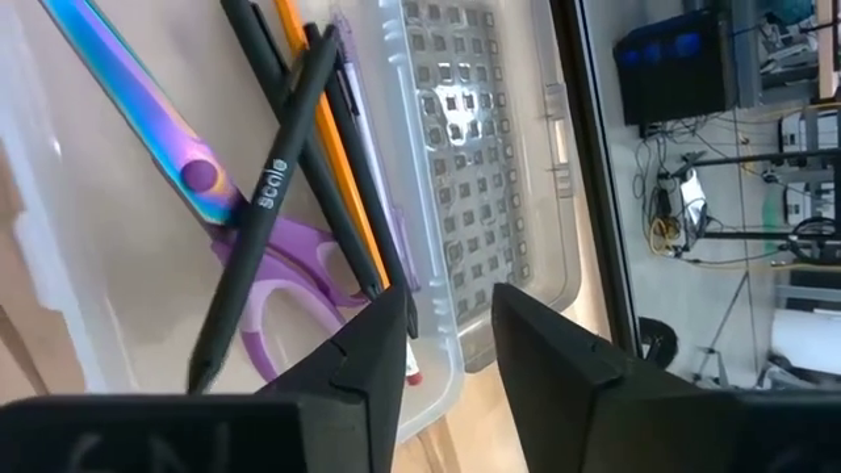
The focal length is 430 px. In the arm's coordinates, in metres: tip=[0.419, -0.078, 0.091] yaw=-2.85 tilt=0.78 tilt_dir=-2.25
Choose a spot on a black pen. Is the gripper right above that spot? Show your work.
Black pen: at (270, 197)
Going straight down, the gripper lands at: (317, 289)
Offset right in the image ≈ -0.027 m
Offset up in the image ≈ 0.033 m
Image right, in the arm's axes = (cos(yaw), sin(yaw)) = (cos(-2.85), sin(-2.85)) = (-0.958, -0.287)
Image up, in the arm's axes = (-sin(yaw), cos(yaw)) = (0.287, -0.958)
Move = offset right × image right + offset up × image up = -0.027 × (-0.958, -0.287) + 0.033 × (0.287, -0.958) = (0.035, -0.024) m
New position = tip + move = (0.419, -0.078) + (0.035, -0.024) = (0.454, -0.102) m
Distance to move = √(0.035² + (-0.024)²) = 0.042 m
Lined up (within 0.02 m)? 0.042 ≥ 0.02, so no
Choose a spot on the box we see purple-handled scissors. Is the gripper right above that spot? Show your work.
Box we see purple-handled scissors: at (287, 273)
Going straight down, the gripper lands at: (317, 289)
Offset right in the image ≈ -0.015 m
Offset up in the image ≈ 0.007 m
Image right, in the arm's axes = (cos(yaw), sin(yaw)) = (cos(-2.85), sin(-2.85)) = (-0.958, -0.287)
Image up, in the arm's axes = (-sin(yaw), cos(yaw)) = (0.287, -0.958)
Move = offset right × image right + offset up × image up = -0.015 × (-0.958, -0.287) + 0.007 × (0.287, -0.958) = (0.016, -0.002) m
New position = tip + move = (0.419, -0.078) + (0.016, -0.002) = (0.435, -0.080) m
Distance to move = √(0.016² + (-0.002)²) = 0.016 m
Lined up (within 0.02 m)? 0.016 < 0.02, so yes
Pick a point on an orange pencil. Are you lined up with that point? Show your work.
Orange pencil: at (329, 145)
Going straight down, the gripper lands at: (317, 289)
Offset right in the image ≈ 0.004 m
Offset up in the image ≈ 0.059 m
Image right, in the arm's axes = (cos(yaw), sin(yaw)) = (cos(-2.85), sin(-2.85)) = (-0.958, -0.287)
Image up, in the arm's axes = (-sin(yaw), cos(yaw)) = (0.287, -0.958)
Move = offset right × image right + offset up × image up = 0.004 × (-0.958, -0.287) + 0.059 × (0.287, -0.958) = (0.013, -0.058) m
New position = tip + move = (0.419, -0.078) + (0.013, -0.058) = (0.432, -0.136) m
Distance to move = √(0.013² + (-0.058)²) = 0.059 m
Lined up (within 0.02 m)? 0.059 ≥ 0.02, so no
